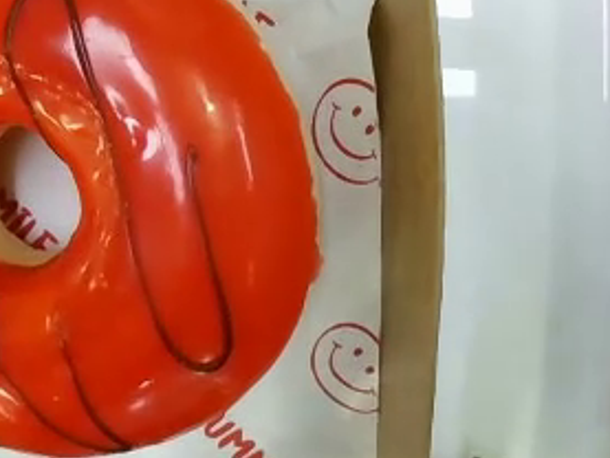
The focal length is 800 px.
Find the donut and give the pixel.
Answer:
[60, 181]

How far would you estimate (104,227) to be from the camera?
0.366 feet

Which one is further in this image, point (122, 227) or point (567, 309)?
point (567, 309)

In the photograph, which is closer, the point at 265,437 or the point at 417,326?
the point at 417,326

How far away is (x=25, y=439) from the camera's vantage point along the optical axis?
0.124 meters

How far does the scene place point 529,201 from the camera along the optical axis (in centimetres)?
13.9

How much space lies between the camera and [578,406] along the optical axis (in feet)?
0.480

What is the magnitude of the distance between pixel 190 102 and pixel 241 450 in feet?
0.258

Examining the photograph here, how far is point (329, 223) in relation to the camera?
14.0cm

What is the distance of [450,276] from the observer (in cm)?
14.4

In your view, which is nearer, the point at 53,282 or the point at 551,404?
the point at 53,282

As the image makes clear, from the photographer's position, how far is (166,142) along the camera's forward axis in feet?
0.351

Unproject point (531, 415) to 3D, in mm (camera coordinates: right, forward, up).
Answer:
(45, 148, -35)

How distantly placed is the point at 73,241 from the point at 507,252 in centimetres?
7.6

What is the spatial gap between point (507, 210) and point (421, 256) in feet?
0.084

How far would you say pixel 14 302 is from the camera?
117 mm

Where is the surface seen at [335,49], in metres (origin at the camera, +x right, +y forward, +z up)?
(0.005, 0.128, 0.029)
